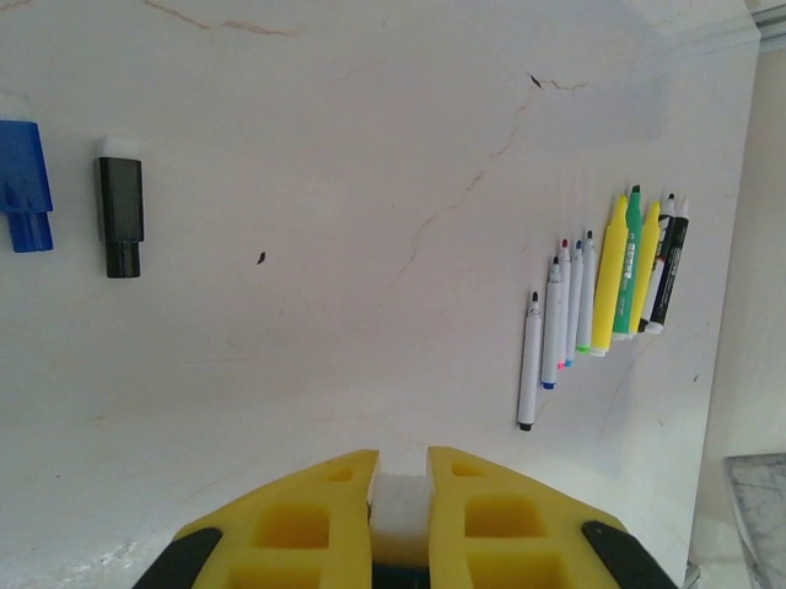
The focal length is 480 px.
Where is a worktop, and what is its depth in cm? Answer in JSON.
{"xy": [308, 100], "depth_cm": 18.8}
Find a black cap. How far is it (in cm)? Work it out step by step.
Location: (118, 212)
Opposite edges: (118, 158), (122, 278)
Span in the image = √((122 − 118)² + (278 − 158)²) = 120 px
Real span ≈ 3.5 cm
Depth = focal length × real span / span in the image = 480 × 3.5 / 120 = 14.0 cm
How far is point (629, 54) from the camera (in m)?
0.365
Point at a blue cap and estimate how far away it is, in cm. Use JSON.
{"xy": [25, 184], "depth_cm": 12.2}
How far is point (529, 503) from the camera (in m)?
0.070
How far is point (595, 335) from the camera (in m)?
0.354
